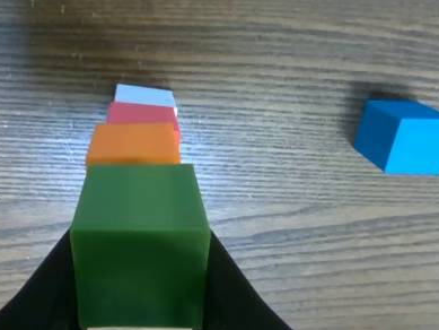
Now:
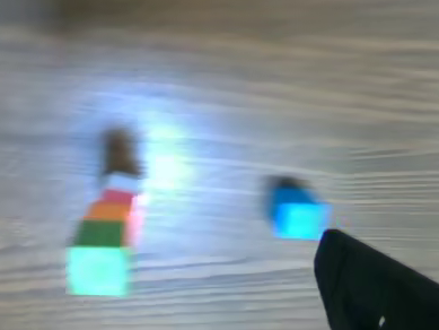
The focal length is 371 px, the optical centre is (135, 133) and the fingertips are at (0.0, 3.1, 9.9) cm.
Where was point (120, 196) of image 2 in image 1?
[141, 108]
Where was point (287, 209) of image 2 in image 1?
[402, 127]
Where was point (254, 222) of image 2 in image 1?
[332, 153]
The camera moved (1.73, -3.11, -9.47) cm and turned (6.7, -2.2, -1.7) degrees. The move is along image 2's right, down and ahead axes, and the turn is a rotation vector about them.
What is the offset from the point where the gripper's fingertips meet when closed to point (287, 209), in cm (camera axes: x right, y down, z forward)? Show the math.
In image 1: (402, 127)
Lens distortion: small
Without the rotation = (402, 127) rotated by (-6.7, 2.2, 1.7) degrees = (425, 179)
Shift in x = 425 - 287 = 138 px
Pixels from centre = 425 - 135 = 290 px
Depth = (focal length * move right - pixels from centre * move ahead) / shift = (371 * 1.73 - 290 * (-9.47)) / 138 = (641.83 - (-2746.3)) / 138 = 3388.13 / 138 = 24.6 cm
Right of the camera = (x - centre x) * depth / focal length = (287 - 135) * 24.6 / 371 = 10.1 cm
Down from the camera = (y - centre y) * depth / focal length = (209 - 133) * 24.6 / 371 = 5.0 cm
Offset = (right, down, depth) - fingertips = (10.1, 5.0, 24.6) - (0.0, 3.1, 9.9) = (10.1, 1.9, 14.7) cm
If I closed now, would that point be between the fingertips? no
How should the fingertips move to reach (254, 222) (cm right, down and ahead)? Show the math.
In image 1: (332, 153)
Lens distortion: small
Without the rotation = (332, 153) rotated by (-6.7, 2.2, 1.7) degrees = (352, 204)
Shift in x = 352 - 254 = 98 px
Pixels from centre = 352 - 135 = 217 px
Depth = (focal length * move right - pixels from centre * move ahead) / shift = (371 * 1.73 - 217 * (-9.47)) / 98 = (641.83 - (-2054.99)) / 98 = 2696.82 / 98 = 27.5 cm
Right of the camera = (x - centre x) * depth / focal length = (254 - 135) * 27.5 / 371 = 8.8 cm
Down from the camera = (y - centre y) * depth / focal length = (222 - 133) * 27.5 / 371 = 6.6 cm
Offset = (right, down, depth) - fingertips = (8.8, 6.6, 27.5) - (0.0, 3.1, 9.9) = (8.8, 3.5, 17.6) cm
If I closed now, would that point be between the fingertips? no
